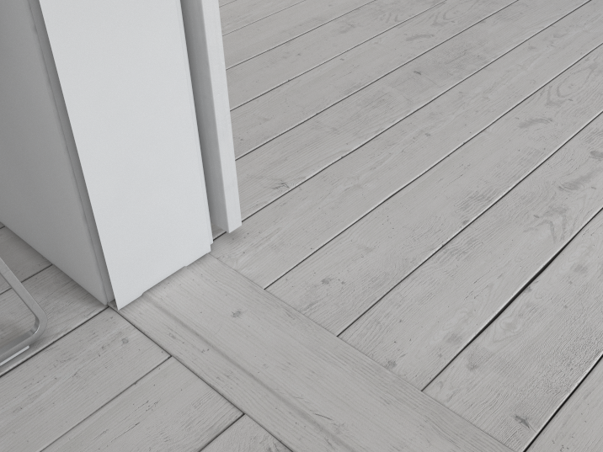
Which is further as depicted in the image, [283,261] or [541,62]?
[541,62]

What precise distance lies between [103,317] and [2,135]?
0.35 metres

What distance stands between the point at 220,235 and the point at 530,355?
0.62 meters

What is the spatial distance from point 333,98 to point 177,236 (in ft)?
2.31

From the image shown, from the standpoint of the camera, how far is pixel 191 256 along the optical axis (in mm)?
1386

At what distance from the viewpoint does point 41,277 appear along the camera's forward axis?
1382 mm

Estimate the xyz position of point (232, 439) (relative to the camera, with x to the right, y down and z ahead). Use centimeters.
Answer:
(-10, 31, 109)

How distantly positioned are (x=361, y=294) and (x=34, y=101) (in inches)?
24.5

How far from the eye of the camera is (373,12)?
2296mm

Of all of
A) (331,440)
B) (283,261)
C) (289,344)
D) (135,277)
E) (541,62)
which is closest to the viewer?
(331,440)

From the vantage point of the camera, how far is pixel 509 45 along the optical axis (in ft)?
6.85

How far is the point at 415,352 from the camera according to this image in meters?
1.21

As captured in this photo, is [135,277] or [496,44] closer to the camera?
[135,277]

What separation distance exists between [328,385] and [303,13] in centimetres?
146

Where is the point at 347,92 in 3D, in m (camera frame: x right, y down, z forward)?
(0.12, -0.34, 1.90)

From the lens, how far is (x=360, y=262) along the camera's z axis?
4.54 feet

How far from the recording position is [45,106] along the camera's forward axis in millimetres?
1089

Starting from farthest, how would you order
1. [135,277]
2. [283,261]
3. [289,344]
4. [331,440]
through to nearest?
[283,261] → [135,277] → [289,344] → [331,440]

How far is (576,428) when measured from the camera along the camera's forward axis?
1081mm

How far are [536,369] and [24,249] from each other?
3.15 ft

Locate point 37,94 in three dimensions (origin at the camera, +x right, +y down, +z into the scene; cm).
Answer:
(-38, -19, 109)

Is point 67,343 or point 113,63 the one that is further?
point 67,343

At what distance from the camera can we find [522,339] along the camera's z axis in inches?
48.0
